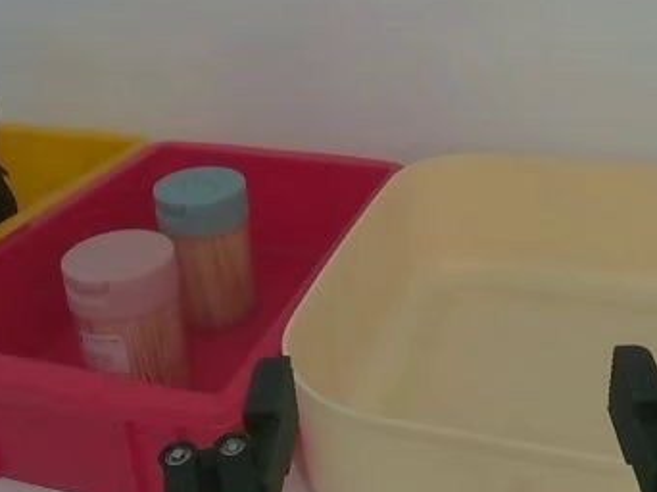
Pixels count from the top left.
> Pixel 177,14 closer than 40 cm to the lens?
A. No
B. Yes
A. No
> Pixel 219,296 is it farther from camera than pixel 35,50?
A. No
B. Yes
A. No
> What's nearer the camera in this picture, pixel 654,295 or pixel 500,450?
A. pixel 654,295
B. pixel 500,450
B. pixel 500,450
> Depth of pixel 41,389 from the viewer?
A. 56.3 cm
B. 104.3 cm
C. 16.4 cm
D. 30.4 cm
D. 30.4 cm
